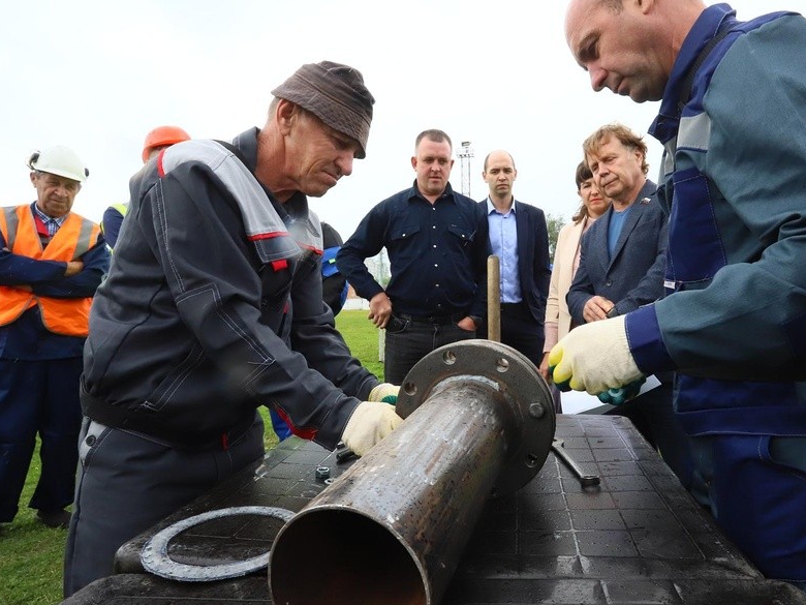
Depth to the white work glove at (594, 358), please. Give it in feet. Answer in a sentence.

From the viewpoint of this photo, the white work glove at (594, 358) is 4.6ft away.

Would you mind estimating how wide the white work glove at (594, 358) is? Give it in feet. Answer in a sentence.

Measured across, the white work glove at (594, 358) comes to 0.4ft.

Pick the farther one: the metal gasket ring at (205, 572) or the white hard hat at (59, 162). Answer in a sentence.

Of the pair the metal gasket ring at (205, 572) and the white hard hat at (59, 162), the one farther out is the white hard hat.

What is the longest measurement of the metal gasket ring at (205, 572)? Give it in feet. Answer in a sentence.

The physical length of the metal gasket ring at (205, 572) comes to roughly 0.9ft.

